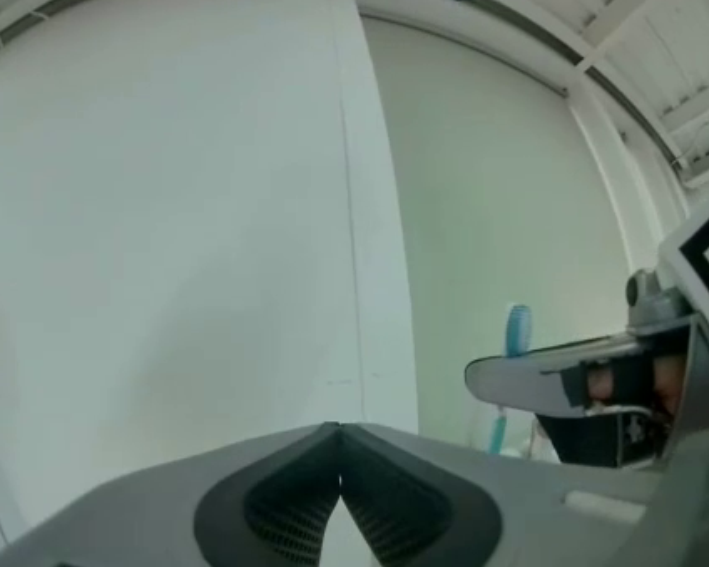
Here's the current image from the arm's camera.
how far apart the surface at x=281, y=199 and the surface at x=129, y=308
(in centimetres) Roughly 31.2 centimetres.
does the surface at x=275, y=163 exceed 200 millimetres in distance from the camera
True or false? True.
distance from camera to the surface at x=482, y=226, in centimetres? Roughly 73.3 centimetres.
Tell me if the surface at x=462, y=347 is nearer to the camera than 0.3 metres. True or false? False.
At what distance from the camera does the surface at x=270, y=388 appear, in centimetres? Roughly 34.5 centimetres.
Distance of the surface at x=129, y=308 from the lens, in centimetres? Roughly 31.7 centimetres.
